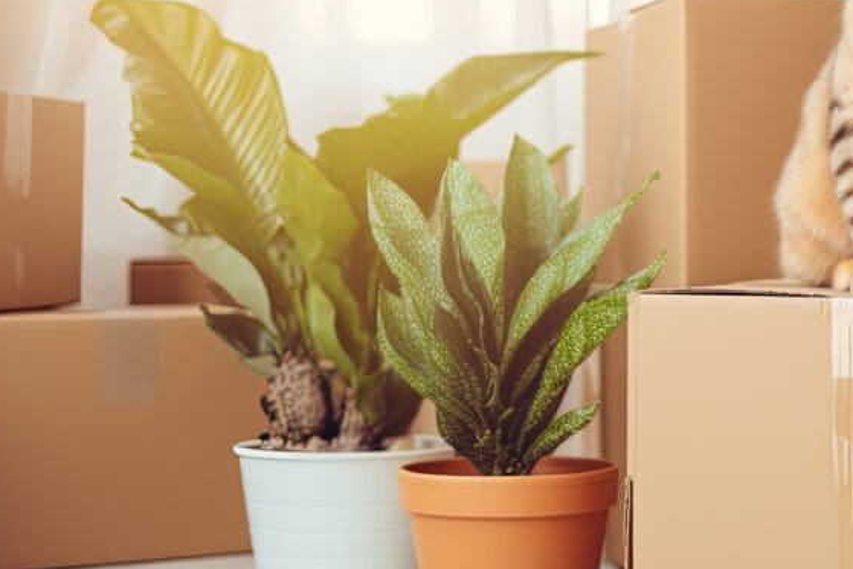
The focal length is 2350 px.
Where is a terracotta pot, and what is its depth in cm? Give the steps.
Position in the image: (508, 549)
Edges: (415, 556), (603, 543)
Size in the image = √((603 − 415)² + (556 − 543)²) = 188 px
Physical size ≈ 14.4 cm
Depth = focal length × physical size / size in the image = 2350 × 14.4 / 188 = 180.0 cm
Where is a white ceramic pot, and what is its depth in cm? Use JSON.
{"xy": [331, 530], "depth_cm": 193.4}
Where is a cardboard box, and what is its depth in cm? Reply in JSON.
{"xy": [748, 130], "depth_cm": 198.6}
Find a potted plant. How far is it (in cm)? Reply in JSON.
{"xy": [302, 289], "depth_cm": 200.7}
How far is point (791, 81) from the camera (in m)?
2.008
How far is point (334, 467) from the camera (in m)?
1.934
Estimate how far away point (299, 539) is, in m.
1.937
